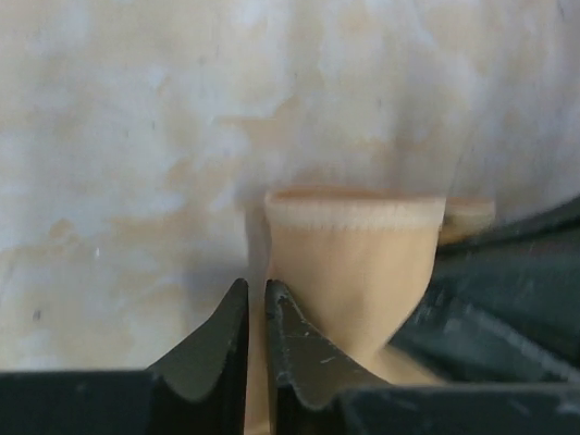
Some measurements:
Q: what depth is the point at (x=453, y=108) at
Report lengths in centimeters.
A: 17.7
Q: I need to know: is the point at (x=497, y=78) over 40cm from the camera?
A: No
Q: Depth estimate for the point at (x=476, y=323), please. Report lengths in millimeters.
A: 139
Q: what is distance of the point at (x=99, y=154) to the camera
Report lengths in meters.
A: 0.133
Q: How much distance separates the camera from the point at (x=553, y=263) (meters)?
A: 0.127
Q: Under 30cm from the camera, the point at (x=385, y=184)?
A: Yes
